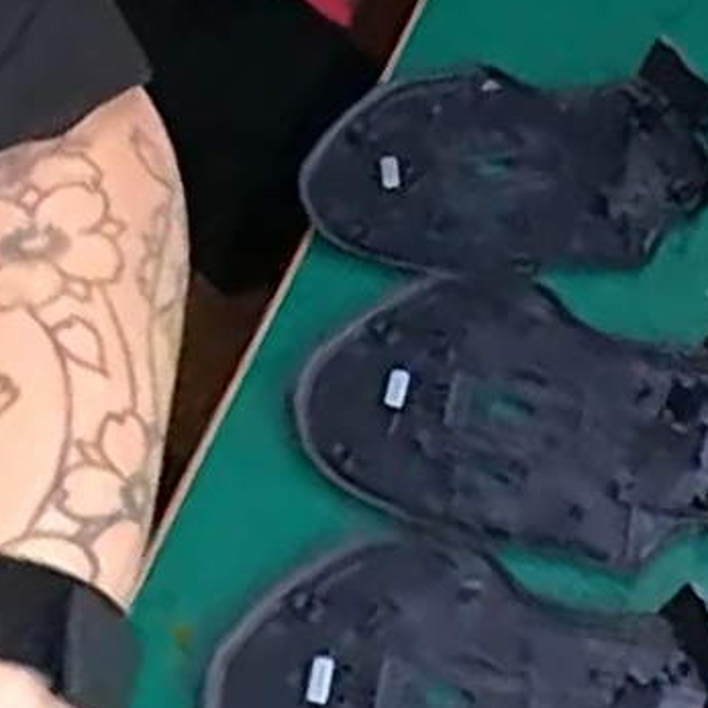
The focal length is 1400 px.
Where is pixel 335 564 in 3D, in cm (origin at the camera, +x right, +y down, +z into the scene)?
(-0.4, 5.1, 33.7)

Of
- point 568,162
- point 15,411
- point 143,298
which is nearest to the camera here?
point 15,411

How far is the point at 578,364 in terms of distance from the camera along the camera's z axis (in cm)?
36.1

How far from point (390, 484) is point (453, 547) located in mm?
24

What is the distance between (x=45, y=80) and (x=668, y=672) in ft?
0.629

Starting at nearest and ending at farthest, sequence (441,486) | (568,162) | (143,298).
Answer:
(143,298), (441,486), (568,162)

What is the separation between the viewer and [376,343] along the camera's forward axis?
0.370 metres

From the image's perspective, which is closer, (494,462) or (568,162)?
(494,462)

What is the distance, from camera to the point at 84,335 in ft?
0.975

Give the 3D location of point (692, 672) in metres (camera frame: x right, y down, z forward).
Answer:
(0.077, 0.072, 0.311)

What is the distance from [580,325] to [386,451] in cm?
6.3

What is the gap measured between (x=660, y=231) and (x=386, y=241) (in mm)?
76

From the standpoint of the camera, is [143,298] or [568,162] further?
[568,162]

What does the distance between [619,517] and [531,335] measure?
0.057 meters

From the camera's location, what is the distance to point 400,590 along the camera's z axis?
0.332m

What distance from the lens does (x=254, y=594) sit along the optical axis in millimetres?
335

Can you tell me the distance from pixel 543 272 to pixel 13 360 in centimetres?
15.4

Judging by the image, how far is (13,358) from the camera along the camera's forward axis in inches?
11.45

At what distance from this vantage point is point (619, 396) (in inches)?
13.97

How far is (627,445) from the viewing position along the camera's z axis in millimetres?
346

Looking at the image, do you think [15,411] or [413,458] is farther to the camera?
[413,458]

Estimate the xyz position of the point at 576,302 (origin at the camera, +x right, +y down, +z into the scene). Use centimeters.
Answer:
(6.0, -1.4, 37.3)

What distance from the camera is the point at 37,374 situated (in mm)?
291
